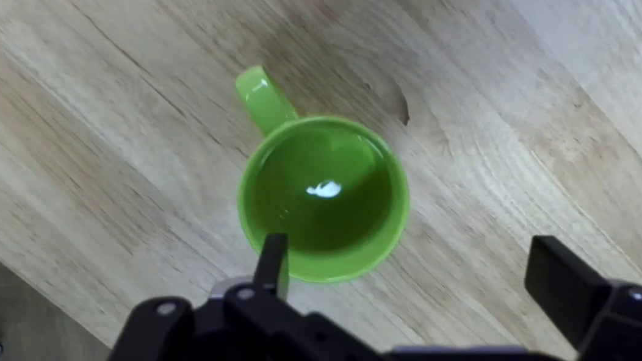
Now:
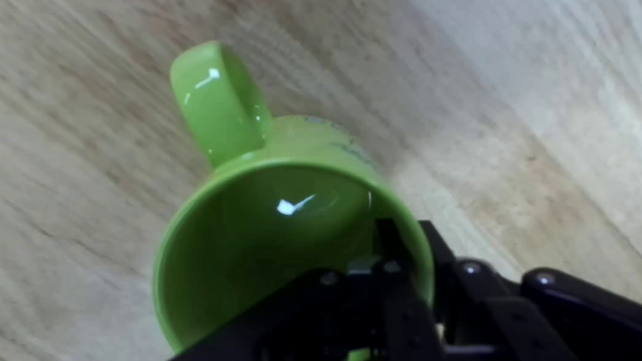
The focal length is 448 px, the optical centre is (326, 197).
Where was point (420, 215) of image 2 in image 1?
[488, 146]
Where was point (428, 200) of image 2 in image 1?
[495, 134]
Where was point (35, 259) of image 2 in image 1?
[206, 160]
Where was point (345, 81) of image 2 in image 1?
[437, 40]
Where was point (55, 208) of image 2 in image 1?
[225, 123]
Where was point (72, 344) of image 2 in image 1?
[223, 227]
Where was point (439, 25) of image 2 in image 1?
[509, 1]
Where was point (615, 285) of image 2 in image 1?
out of view
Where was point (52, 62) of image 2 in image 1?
[237, 19]
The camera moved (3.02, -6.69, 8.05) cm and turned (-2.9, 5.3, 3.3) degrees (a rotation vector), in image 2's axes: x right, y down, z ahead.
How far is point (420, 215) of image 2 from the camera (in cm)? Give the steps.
Same point in image 1: (488, 146)
Lens distortion: small
With the camera's turn undone = (488, 146) rotated by (2.9, -5.3, -3.3) degrees = (440, 117)
Parallax in y = 117 - 215 = -98 px
Pixels from centre = 117 - 197 = -80 px
Depth = (focal length · move down - pixels from centre · move ahead) / parallax = (448 · (-6.69) - (-80) · 8.05) / (-98) = (-2997.12 - (-644)) / (-98) = -2353.12 / (-98) = 24.0 cm
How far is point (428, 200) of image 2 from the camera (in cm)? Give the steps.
Same point in image 1: (495, 134)
Lens distortion: small
With the camera's turn undone = (495, 134) rotated by (2.9, -5.3, -3.3) degrees = (446, 105)
Parallax in y = 105 - 200 = -95 px
Pixels from centre = 105 - 197 = -92 px
Depth = (focal length · move down - pixels from centre · move ahead) / parallax = (448 · (-6.69) - (-92) · 8.05) / (-95) = (-2997.12 - (-740.6)) / (-95) = -2256.52 / (-95) = 23.8 cm
